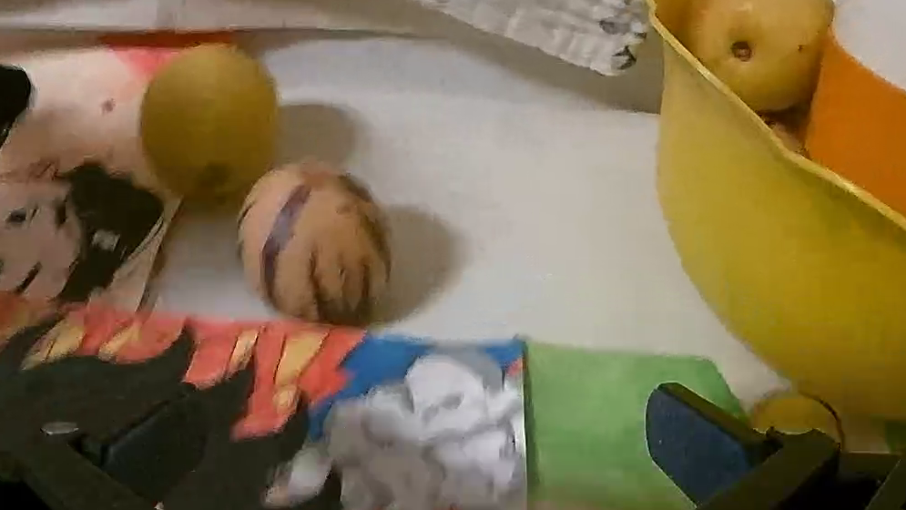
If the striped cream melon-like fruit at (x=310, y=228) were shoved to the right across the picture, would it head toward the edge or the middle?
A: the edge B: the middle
B
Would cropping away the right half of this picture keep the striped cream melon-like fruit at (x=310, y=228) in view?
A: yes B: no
A
